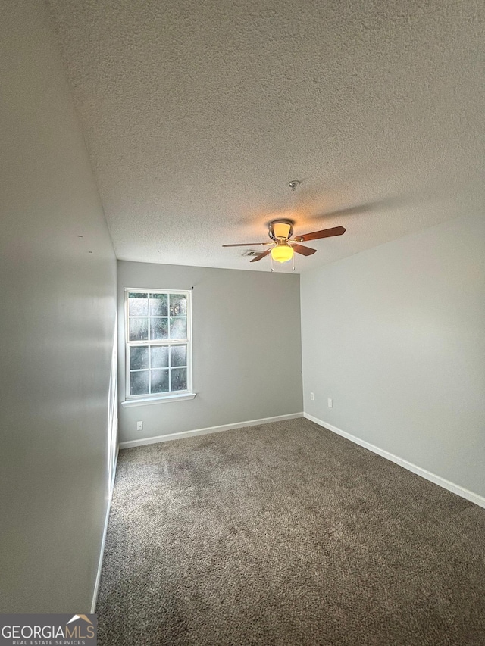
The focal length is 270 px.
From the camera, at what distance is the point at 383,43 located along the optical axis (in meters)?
0.94

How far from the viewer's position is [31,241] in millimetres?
637

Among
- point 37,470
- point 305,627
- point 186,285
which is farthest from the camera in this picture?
point 186,285

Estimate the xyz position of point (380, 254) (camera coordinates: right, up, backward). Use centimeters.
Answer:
(162, 80, -321)

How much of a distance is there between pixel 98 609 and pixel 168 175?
8.35 feet

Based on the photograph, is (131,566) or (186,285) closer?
(131,566)

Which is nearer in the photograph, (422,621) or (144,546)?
(422,621)

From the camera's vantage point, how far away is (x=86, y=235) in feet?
4.53

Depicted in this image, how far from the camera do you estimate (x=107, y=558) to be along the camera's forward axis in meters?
1.85

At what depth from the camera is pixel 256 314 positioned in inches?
175

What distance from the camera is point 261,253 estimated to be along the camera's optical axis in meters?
2.65

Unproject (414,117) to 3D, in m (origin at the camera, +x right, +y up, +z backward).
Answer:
(0.80, 0.95, -1.26)

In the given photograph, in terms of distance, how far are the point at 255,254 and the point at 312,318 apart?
168 centimetres

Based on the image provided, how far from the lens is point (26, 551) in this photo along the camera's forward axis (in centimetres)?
59

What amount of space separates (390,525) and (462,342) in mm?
1654

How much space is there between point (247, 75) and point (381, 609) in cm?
265

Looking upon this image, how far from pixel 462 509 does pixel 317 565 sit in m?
1.44

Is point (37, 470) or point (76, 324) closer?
point (37, 470)

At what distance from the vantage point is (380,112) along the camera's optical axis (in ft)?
4.02

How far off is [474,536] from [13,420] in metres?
2.92

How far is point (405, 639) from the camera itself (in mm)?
1340

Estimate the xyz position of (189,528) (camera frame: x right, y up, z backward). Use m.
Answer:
(-0.42, -1.61, -2.12)

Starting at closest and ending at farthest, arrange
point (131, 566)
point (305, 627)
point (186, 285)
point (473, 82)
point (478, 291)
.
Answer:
point (473, 82) < point (305, 627) < point (131, 566) < point (478, 291) < point (186, 285)
